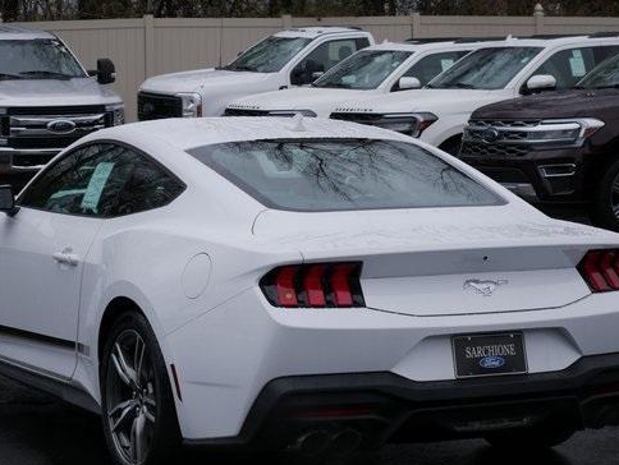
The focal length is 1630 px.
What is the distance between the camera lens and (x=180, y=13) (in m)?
33.7

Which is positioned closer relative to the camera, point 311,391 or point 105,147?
point 311,391

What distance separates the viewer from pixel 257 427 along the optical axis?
575cm

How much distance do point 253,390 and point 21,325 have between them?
2178mm

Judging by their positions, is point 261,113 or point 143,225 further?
point 261,113

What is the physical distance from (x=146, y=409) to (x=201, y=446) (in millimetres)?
469

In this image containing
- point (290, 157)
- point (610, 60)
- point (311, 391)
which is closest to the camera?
point (311, 391)

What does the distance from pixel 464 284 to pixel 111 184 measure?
6.37 feet

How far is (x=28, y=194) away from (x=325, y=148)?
1677mm

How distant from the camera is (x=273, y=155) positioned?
6914mm

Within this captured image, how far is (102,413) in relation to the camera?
265 inches

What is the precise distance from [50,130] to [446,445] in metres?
11.6

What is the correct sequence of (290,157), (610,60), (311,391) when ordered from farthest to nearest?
(610,60), (290,157), (311,391)

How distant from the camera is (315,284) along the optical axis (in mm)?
5795

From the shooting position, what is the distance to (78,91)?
61.7ft

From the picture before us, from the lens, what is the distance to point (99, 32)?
27853 millimetres

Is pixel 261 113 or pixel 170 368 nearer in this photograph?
pixel 170 368

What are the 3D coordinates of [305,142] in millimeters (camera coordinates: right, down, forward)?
(-20, -395, 7131)

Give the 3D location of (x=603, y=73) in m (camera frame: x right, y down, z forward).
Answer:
(2.88, -1.56, 15.97)

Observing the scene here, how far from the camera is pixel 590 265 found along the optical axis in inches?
248

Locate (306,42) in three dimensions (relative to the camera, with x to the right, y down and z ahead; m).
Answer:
(-0.05, -2.70, 23.15)

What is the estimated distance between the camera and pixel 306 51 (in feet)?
75.1

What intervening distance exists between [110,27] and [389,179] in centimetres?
2170
